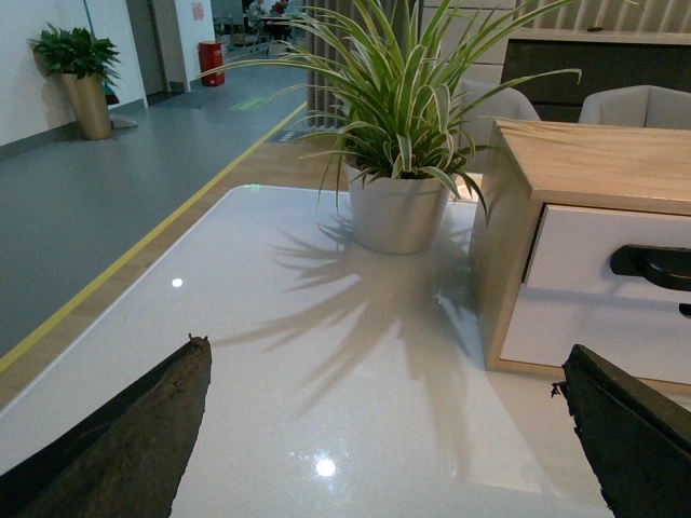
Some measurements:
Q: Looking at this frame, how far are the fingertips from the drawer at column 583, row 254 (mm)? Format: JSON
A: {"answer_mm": 323}
